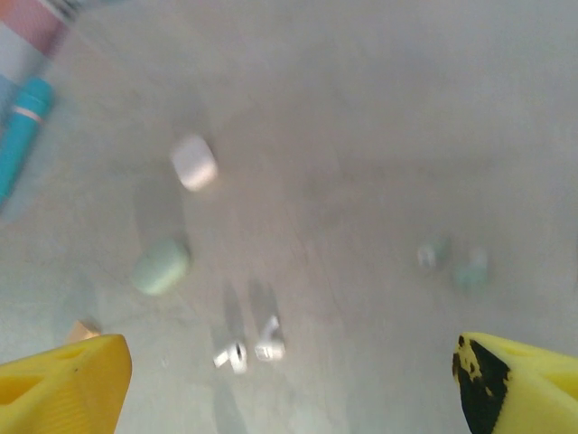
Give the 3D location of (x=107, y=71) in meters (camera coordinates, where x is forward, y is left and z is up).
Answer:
(0.563, 0.283, 0.234)

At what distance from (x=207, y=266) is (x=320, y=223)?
118mm

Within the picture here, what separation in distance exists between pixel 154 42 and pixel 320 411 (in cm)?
54.6

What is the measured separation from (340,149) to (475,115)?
0.113m

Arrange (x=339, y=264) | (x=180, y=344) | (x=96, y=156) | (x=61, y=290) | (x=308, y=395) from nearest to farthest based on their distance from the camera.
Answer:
(x=308, y=395)
(x=339, y=264)
(x=180, y=344)
(x=61, y=290)
(x=96, y=156)

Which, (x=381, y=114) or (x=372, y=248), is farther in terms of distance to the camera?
(x=381, y=114)

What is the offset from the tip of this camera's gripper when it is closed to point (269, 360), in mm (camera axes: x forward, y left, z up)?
(189, 14, -78)

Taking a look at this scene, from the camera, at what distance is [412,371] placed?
0.239 metres

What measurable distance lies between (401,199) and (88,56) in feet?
1.998

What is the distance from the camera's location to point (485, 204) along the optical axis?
25.9 cm

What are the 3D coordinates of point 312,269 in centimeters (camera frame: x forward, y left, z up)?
(29.6, -2.3, -4.3)

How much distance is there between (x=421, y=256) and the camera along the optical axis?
264mm

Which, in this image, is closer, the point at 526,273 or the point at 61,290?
the point at 526,273

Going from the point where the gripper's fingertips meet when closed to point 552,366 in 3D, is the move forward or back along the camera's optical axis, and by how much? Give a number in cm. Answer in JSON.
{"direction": "back", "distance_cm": 2.2}

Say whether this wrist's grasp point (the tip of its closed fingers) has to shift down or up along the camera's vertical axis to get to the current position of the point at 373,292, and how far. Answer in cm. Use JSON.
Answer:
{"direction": "down", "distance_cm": 2.1}

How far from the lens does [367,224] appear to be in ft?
0.955

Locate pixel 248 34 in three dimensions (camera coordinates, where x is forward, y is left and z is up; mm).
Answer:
(450, 46, 234)

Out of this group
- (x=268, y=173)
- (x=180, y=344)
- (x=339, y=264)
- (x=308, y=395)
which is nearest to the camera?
(x=308, y=395)

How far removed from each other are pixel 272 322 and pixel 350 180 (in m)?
0.138

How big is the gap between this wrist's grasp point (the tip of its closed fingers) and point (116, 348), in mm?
44

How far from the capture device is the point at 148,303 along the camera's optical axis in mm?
354

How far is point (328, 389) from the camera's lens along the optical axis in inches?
10.10

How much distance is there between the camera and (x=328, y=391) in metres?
0.256

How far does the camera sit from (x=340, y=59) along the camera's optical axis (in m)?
0.371

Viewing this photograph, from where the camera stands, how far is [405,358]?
0.799 feet

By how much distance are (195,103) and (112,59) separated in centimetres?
24.4

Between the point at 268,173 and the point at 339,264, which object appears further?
the point at 268,173
